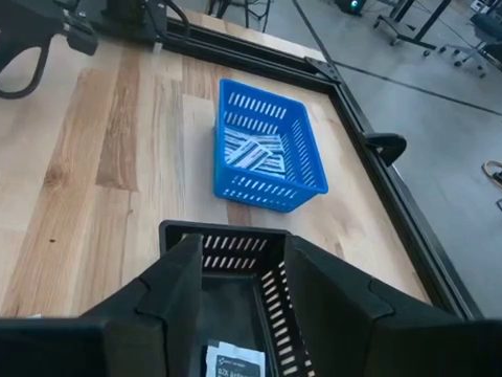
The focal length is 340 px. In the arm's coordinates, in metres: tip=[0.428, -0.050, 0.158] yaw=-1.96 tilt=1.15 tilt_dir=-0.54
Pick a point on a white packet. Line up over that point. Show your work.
White packet: pixel (236, 360)
Spot straight below the gripper: below the picture
Offset right in the picture ≈ 0.062 m
Offset up in the picture ≈ 0.019 m
Picture right, in the arm's axes = (cos(yaw), sin(yaw)) = (cos(-1.96), sin(-1.96)) = (-0.379, -0.925)
Picture up, in the arm's axes = (-sin(yaw), cos(yaw)) = (0.925, -0.379)
Move = offset right × picture right + offset up × picture up = 0.062 × (-0.379, -0.925) + 0.019 × (0.925, -0.379) = (-0.006, -0.065) m
Goal = tip + move = (0.428, -0.050) + (-0.006, -0.065) = (0.422, -0.115) m
Length of the move = √((-0.006)² + (-0.065)²) = 0.065 m
Lined up before the move (within 0.02 m)? 0.065 ≥ 0.02, so no
